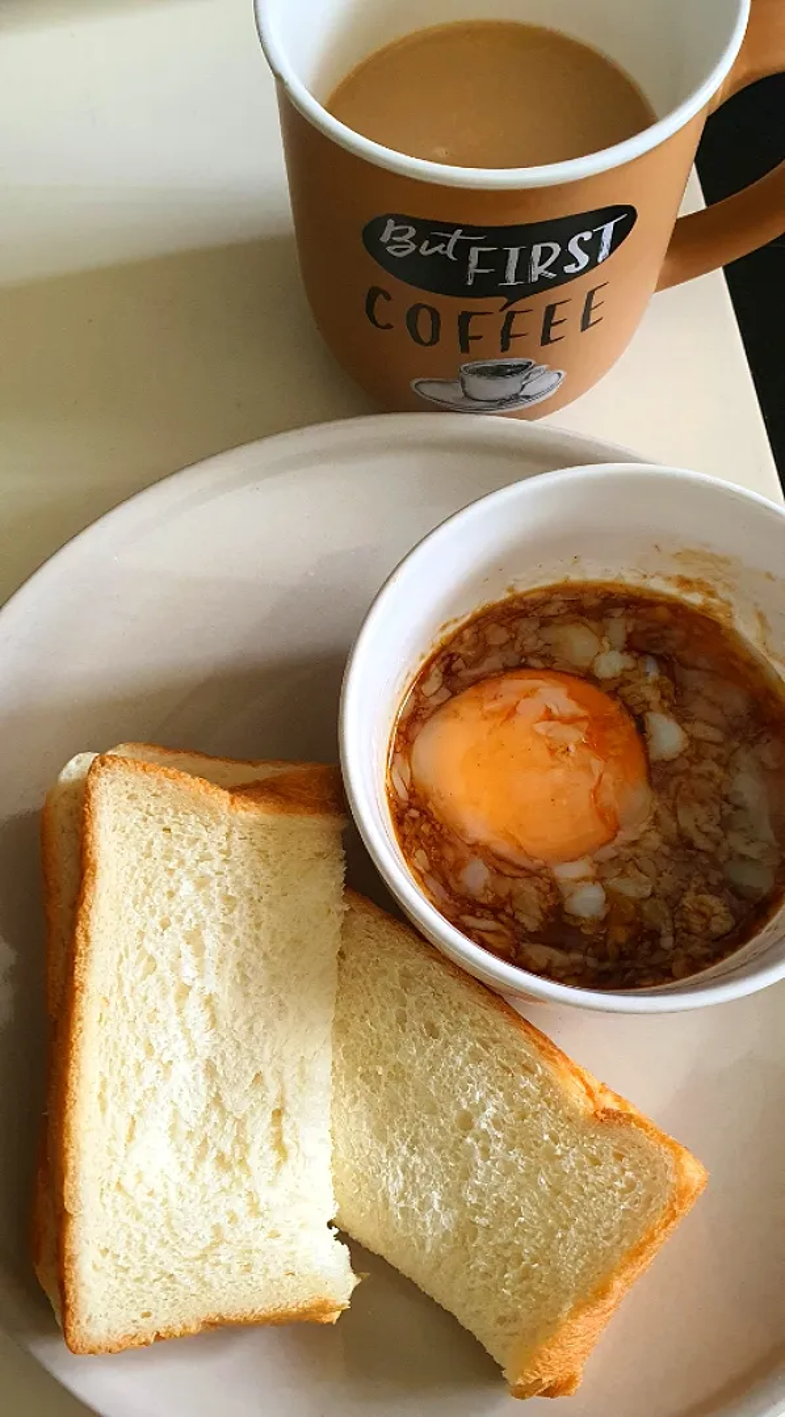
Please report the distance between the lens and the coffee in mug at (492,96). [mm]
383

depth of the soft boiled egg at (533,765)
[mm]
385

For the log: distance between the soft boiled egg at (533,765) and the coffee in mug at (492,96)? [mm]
133

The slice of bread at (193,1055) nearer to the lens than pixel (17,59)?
yes

